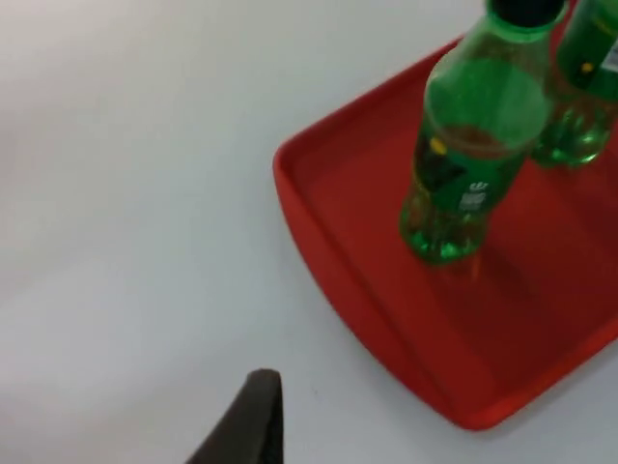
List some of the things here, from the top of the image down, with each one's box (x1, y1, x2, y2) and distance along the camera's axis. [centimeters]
- green plastic bottle: [400, 0, 565, 264]; 27.7 cm
- green plastic bottle: [533, 0, 618, 167]; 36.6 cm
- red tray: [274, 47, 618, 430]; 41.1 cm

